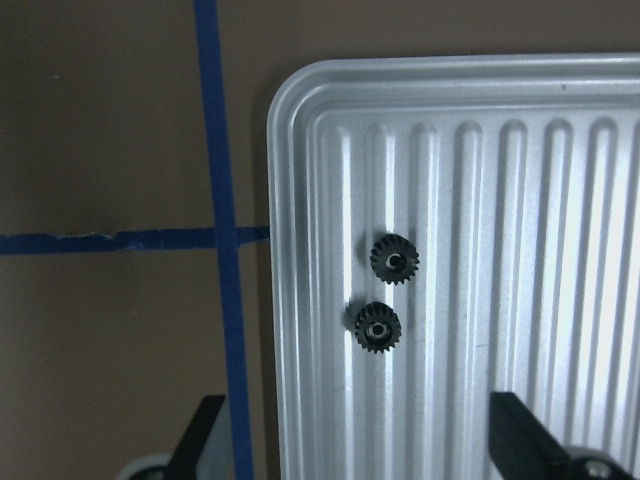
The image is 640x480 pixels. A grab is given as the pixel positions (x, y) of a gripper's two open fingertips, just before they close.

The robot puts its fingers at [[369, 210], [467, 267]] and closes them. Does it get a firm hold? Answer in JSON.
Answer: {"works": false, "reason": "slips"}

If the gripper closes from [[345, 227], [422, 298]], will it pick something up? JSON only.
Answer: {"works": true}

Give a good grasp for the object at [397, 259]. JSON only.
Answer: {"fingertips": [[352, 278], [434, 233]]}

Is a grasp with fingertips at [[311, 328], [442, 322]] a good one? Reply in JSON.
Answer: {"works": true}

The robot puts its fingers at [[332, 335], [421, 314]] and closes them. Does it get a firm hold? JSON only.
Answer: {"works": true}

